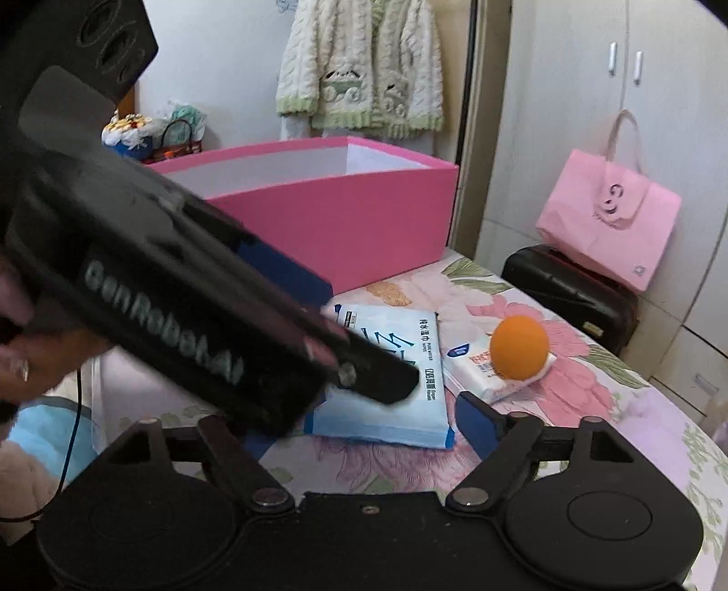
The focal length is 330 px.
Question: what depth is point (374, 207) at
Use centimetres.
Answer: 27.4 cm

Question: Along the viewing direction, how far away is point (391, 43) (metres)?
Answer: 0.805 m

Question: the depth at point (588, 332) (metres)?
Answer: 0.641 m

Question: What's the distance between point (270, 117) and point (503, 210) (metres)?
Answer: 1.131 m

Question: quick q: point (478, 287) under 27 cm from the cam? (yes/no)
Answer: no

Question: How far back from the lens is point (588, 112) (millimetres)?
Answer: 608 mm

